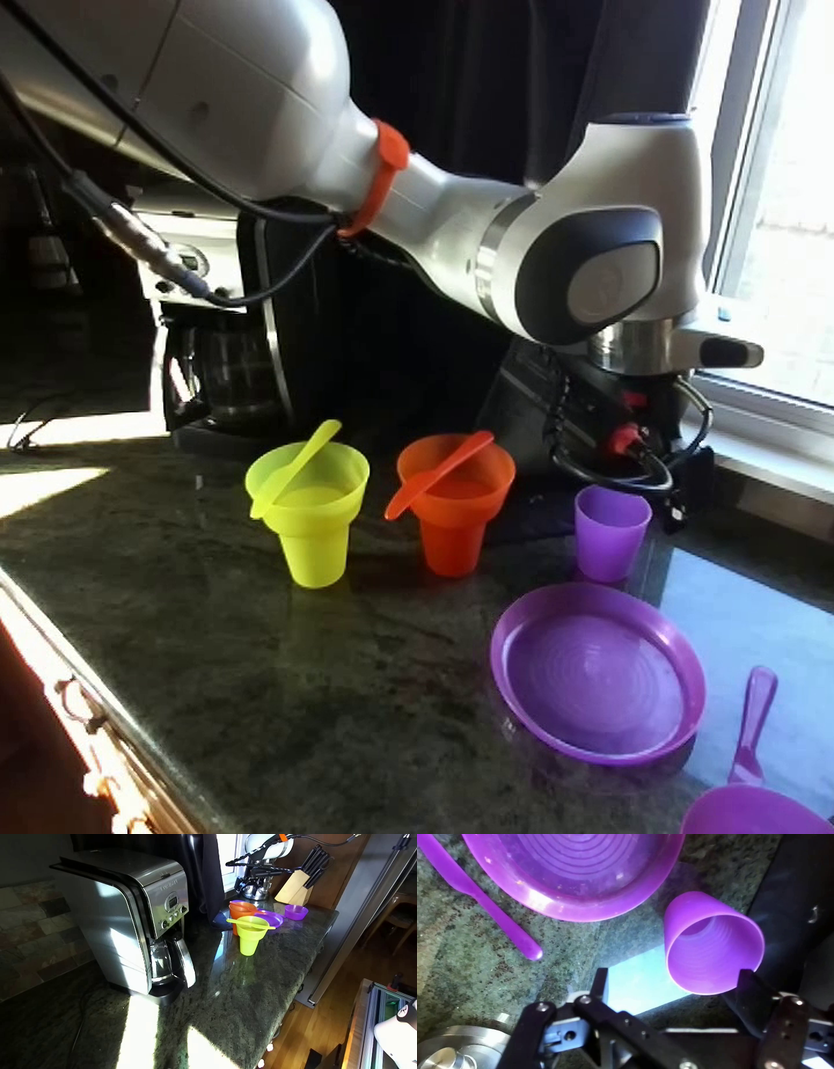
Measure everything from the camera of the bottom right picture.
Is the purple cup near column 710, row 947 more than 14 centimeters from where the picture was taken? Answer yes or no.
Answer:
yes
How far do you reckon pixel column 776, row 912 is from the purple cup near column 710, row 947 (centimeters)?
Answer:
It comes to 8.2 centimeters.
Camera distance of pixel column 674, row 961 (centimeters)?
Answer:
The depth is 22.6 centimeters.
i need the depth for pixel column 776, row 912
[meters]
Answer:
The camera is 0.256 meters from pixel column 776, row 912.
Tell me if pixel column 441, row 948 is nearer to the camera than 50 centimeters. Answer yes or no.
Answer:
yes
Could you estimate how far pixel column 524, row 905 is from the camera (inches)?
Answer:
The camera is 9.9 inches from pixel column 524, row 905.
